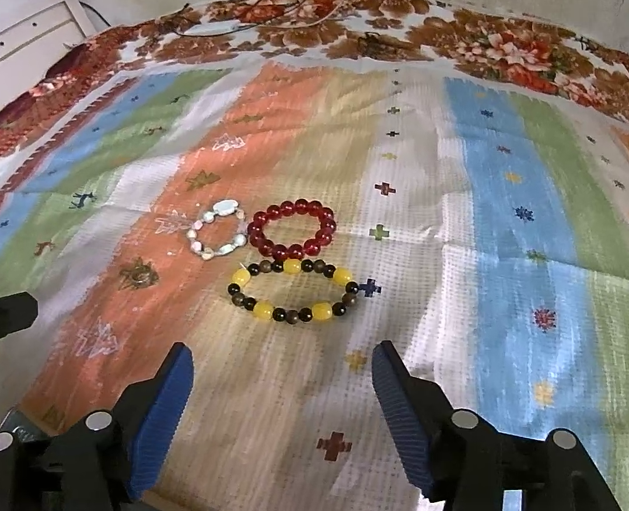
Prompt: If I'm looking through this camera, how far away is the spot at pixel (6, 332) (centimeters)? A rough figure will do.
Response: 11 centimeters

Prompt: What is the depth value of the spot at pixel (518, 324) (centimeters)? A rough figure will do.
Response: 23 centimeters

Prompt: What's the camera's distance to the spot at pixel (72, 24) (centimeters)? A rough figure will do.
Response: 83 centimeters

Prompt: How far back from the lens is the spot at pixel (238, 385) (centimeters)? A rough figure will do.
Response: 22 centimeters

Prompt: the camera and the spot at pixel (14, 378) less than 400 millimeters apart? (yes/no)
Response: Yes

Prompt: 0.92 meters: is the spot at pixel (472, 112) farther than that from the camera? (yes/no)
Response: No

